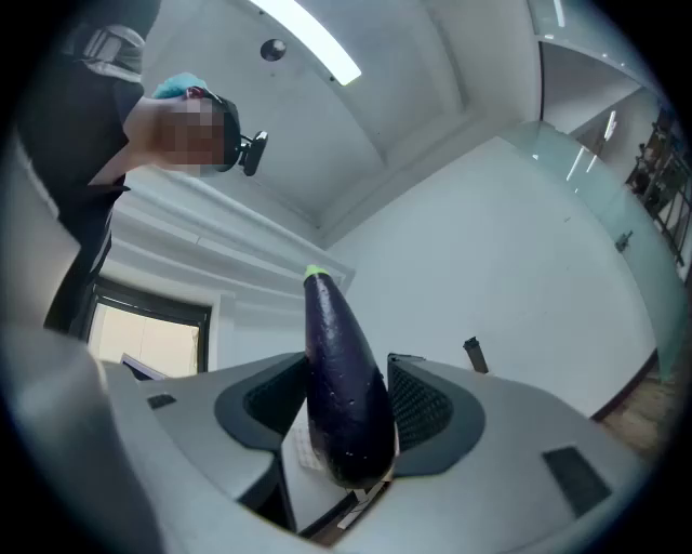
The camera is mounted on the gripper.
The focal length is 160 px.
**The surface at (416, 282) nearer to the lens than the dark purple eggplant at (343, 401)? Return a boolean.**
False

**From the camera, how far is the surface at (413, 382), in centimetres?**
Approximately 7.7 centimeters.

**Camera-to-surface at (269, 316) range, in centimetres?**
Roughly 119.6 centimeters from the viewpoint.

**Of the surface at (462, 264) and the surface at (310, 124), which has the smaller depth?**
The closer one is the surface at (462, 264).

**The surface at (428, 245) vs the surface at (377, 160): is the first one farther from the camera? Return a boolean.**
False

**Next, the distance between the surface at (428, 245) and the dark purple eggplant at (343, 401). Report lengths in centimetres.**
~134.5 centimeters

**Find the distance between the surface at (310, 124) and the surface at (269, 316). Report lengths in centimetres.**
~195.8 centimeters

